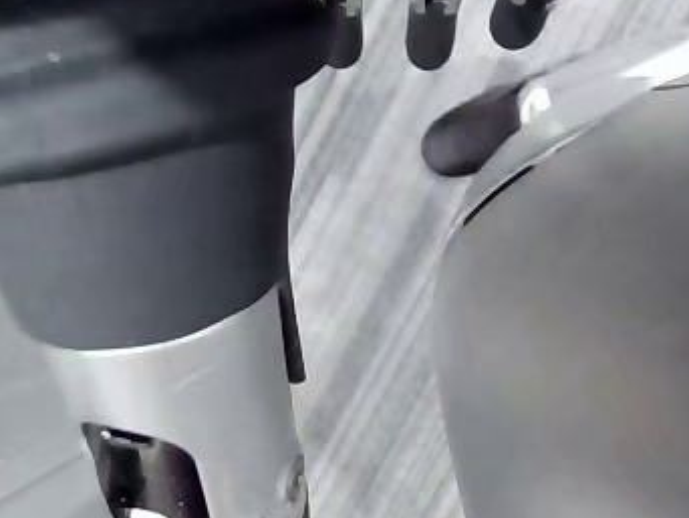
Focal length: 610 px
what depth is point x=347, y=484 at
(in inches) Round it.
24
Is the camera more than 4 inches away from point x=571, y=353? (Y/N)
N
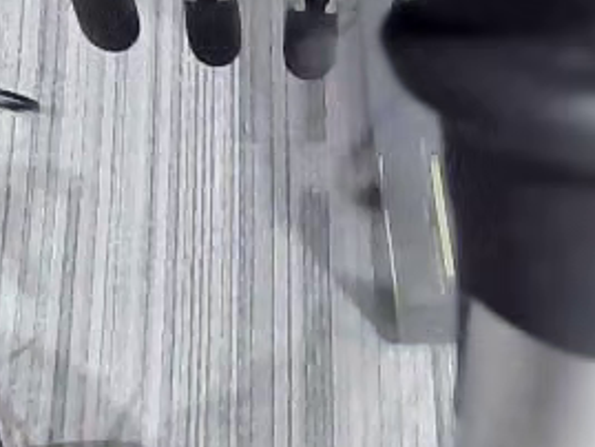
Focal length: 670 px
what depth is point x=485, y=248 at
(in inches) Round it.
3
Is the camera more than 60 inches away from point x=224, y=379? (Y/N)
N
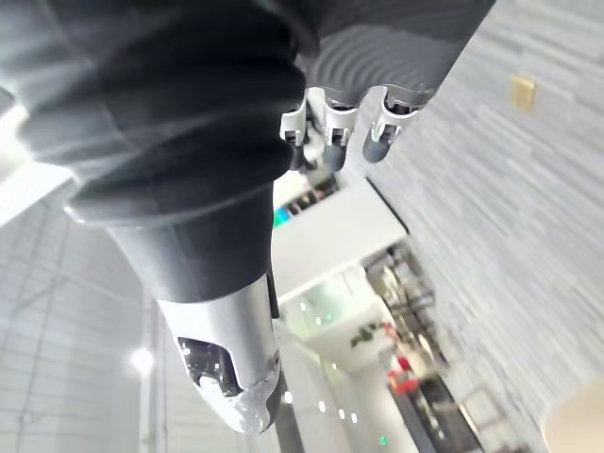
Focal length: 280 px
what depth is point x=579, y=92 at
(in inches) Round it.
31
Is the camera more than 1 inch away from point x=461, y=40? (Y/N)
Y
